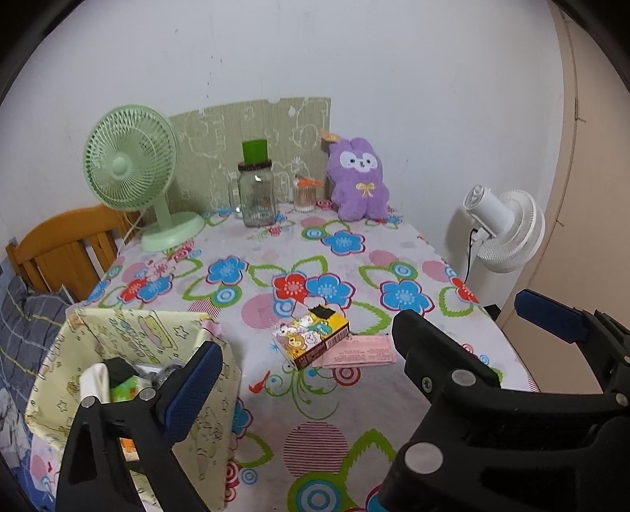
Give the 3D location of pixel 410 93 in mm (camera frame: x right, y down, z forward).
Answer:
(249, -489, 480)

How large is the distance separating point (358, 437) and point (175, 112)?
0.716 m

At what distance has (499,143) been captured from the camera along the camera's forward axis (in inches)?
22.62

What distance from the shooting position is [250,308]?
1.040ft

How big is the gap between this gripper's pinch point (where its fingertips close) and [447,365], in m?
0.079

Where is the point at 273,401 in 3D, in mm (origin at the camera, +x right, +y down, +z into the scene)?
(-44, 125, 215)

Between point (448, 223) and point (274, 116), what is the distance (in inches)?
25.79

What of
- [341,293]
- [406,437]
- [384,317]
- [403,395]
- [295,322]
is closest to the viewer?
[406,437]

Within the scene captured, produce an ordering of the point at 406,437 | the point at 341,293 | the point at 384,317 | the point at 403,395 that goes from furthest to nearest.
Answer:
the point at 341,293
the point at 384,317
the point at 403,395
the point at 406,437

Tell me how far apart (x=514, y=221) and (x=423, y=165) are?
0.327 m

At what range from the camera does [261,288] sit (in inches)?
13.81

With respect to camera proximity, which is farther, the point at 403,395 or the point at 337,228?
the point at 337,228

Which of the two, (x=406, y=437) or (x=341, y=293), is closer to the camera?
(x=406, y=437)

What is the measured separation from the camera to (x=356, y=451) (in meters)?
0.173

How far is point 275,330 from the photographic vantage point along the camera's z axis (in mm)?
289

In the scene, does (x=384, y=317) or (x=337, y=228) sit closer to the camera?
(x=384, y=317)

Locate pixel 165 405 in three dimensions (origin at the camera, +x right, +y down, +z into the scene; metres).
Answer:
(-0.052, 0.044, 0.061)

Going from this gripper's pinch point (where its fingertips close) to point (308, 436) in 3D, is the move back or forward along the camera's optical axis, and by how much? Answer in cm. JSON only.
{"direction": "forward", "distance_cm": 5.6}

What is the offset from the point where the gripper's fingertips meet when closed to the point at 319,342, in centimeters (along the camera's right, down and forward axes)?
(0.2, 3.2, 10.7)

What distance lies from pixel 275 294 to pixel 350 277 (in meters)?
0.117

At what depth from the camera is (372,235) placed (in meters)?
0.475

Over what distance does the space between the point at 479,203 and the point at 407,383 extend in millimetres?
563

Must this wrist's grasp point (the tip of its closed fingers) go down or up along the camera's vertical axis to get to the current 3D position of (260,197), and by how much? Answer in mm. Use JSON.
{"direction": "up", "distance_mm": 192}

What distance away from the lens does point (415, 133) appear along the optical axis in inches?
21.85

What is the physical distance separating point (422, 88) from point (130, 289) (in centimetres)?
83.7

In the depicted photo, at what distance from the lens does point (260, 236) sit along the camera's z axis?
18.86 inches

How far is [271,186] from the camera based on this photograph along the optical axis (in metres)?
0.468
